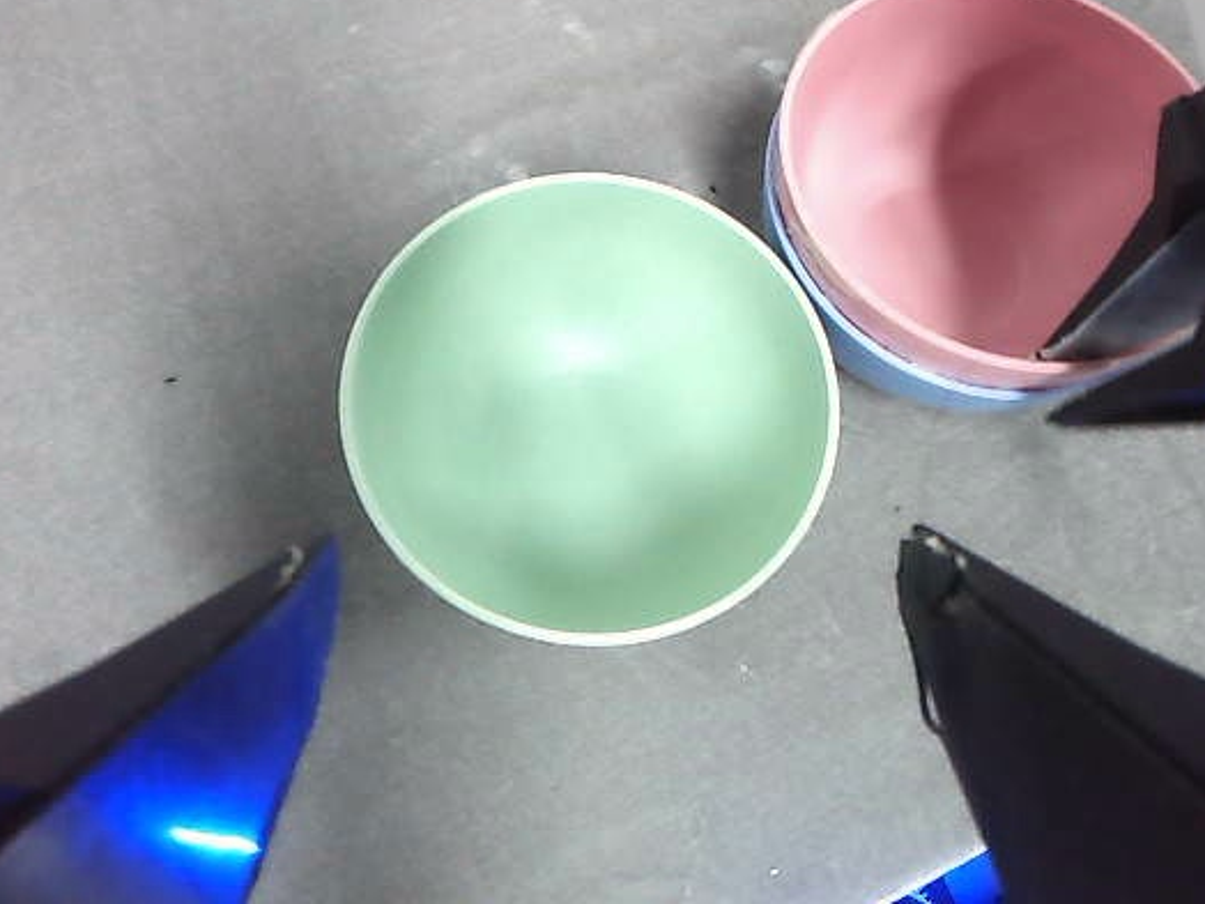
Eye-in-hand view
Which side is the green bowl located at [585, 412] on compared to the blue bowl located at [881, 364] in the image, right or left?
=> left
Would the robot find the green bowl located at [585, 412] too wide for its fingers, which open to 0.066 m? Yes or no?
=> yes
